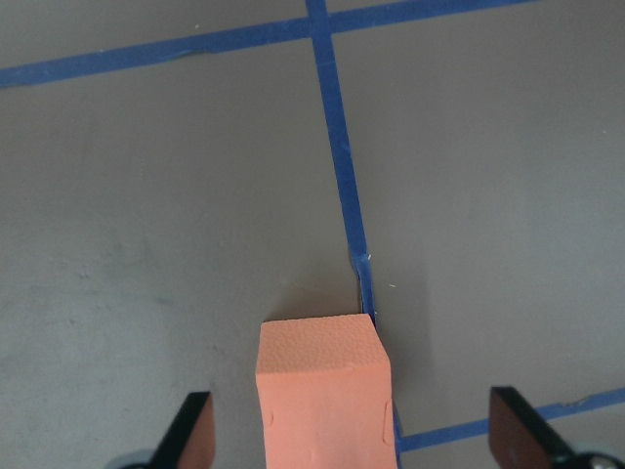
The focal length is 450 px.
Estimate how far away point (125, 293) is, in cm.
24.0
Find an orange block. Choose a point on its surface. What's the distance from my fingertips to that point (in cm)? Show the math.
Where the fingertips would meet: at (348, 399), depth ≈ 16.0 cm
Orange block: at (322, 366), depth ≈ 19.5 cm
Forward = object depth − fingertip depth = 19.5 − 16.0 = 3.5 cm
Right of the fingertips ≈ -0.8 cm
Down from the fingertips ≈ -0.1 cm
Straight-line distance = √(forward² + right² + down²) = √(3.5² + (-0.8)² + (-0.1)²) = 3.6 cm
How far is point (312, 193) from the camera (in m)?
0.238
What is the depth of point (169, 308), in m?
0.243
